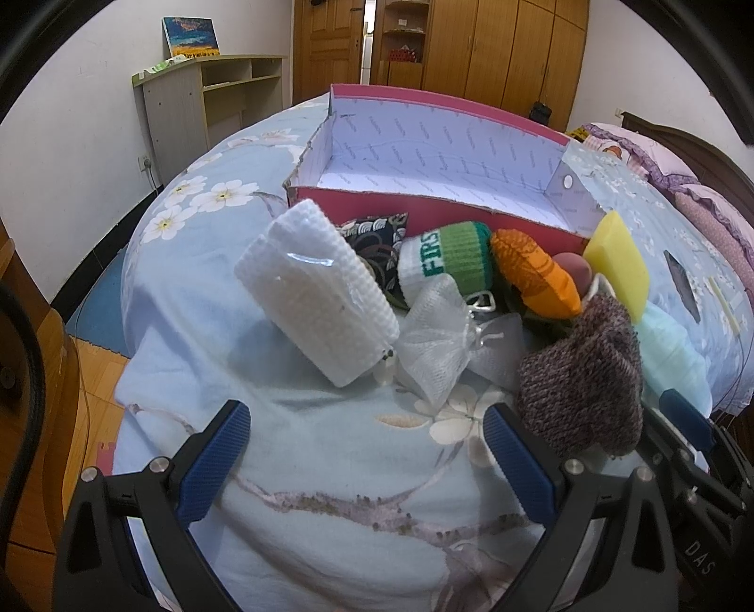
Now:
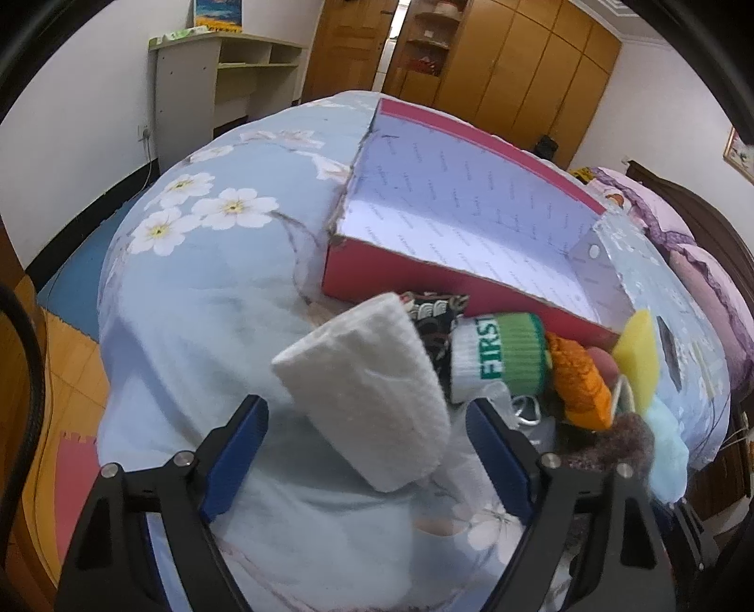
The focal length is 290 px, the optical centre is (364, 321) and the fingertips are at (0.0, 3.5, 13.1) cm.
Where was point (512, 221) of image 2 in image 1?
[480, 169]
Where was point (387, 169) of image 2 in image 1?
[353, 144]
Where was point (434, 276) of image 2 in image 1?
[377, 204]
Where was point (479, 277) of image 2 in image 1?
[420, 196]
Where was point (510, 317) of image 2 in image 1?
[452, 225]
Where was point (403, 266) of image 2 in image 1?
[348, 201]
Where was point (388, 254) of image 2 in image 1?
[332, 193]
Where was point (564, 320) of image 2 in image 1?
[518, 226]
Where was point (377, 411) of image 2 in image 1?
[309, 292]
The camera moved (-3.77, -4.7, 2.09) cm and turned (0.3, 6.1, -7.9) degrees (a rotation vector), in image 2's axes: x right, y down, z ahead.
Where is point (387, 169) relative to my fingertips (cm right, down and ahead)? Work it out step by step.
Match in image 1: (353, 144)
Lens distortion: noticeable, but triangulation still works here
Corrected for the turn = (353, 144) rotated by (-0.3, -6.1, 7.9) degrees = (347, 143)
Shift in x = 347 - 387 = -40 px
Pixels from centre = 347 - 364 = -17 px
Depth = (focal length · move right - pixels from centre · move ahead) / shift = (290 · (-3.77) - (-17) · 2.09) / (-40) = (-1093.3 - (-35.53)) / (-40) = -1057.77 / (-40) = 26.4 cm
Right of the camera ≈ 2.4 cm
Down from the camera ≈ -15.4 cm
Offset = (right, down, depth) - fingertips = (2.4, -15.4, 26.4) - (0.0, 3.5, 13.1) = (2.4, -18.9, 13.3) cm
Would the fingertips close on that exact spot? no
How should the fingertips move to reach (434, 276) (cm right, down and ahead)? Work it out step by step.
Match in image 1: (377, 204)
Lens distortion: small
Corrected for the turn = (377, 204) rotated by (-0.3, -6.1, 7.9) degrees = (362, 207)
Shift in x = 362 - 434 = -72 px
Pixels from centre = 362 - 364 = -2 px
Depth = (focal length · move right - pixels from centre · move ahead) / shift = (290 · (-3.77) - (-2) · 2.09) / (-72) = (-1093.3 - (-4.18)) / (-72) = -1089.12 / (-72) = 15.1 cm
Right of the camera ≈ 3.8 cm
Down from the camera ≈ -2.4 cm
Offset = (right, down, depth) - fingertips = (3.8, -2.4, 15.1) - (0.0, 3.5, 13.1) = (3.8, -5.9, 2.0) cm
Would the fingertips close on that exact spot? no
